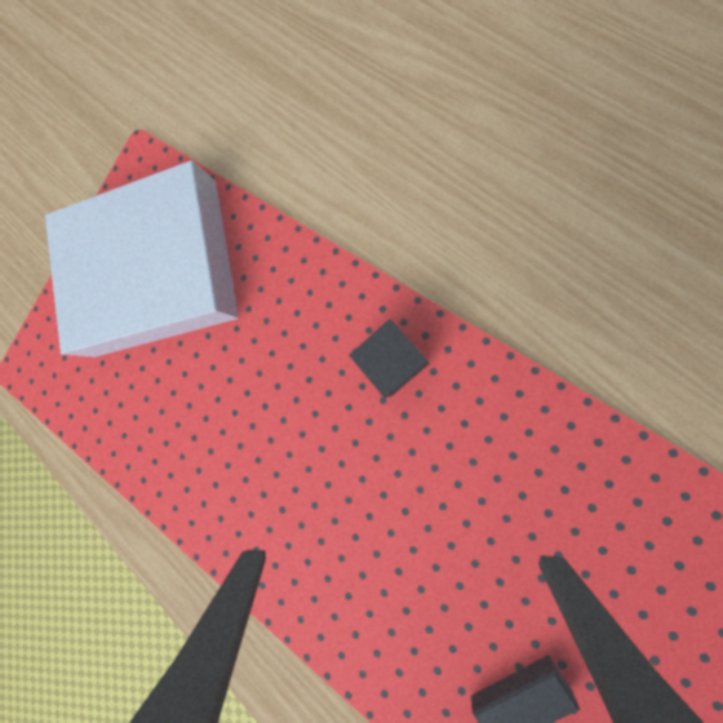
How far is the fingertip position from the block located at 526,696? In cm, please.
17.7

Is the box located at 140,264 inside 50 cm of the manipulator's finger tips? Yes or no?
Yes.

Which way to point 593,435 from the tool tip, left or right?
right

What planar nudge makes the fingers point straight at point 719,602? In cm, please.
right by 17.5; down by 10.2

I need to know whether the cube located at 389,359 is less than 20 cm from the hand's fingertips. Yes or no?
Yes.

